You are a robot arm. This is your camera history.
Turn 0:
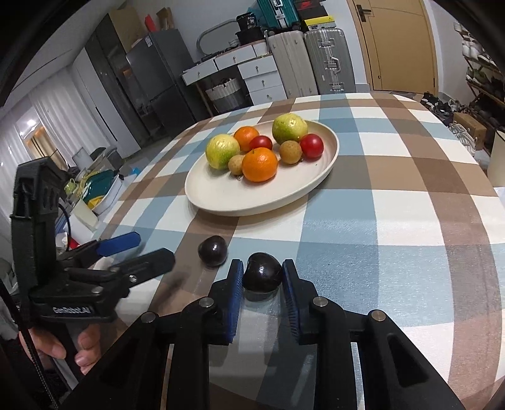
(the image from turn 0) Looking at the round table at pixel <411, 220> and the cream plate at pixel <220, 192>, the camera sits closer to the round table.
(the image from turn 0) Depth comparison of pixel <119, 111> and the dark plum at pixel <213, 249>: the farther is pixel <119, 111>.
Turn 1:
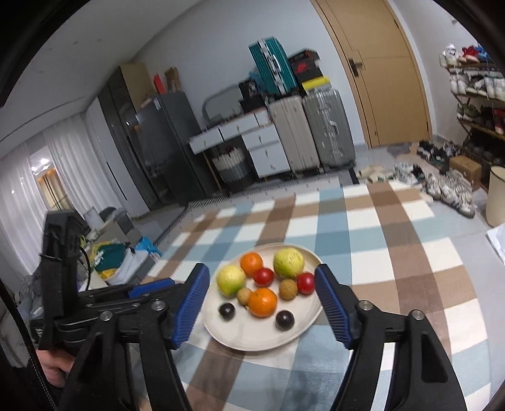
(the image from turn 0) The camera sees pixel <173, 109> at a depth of 182 centimeters.
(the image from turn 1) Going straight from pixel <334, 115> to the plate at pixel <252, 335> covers 166 centimeters.
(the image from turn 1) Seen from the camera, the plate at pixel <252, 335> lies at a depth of 23 centimeters.
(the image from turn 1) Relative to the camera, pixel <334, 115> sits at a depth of 139 centimeters.
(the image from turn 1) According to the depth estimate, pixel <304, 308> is 24 centimeters from the camera.
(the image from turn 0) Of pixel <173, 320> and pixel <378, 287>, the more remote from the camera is pixel <378, 287>.
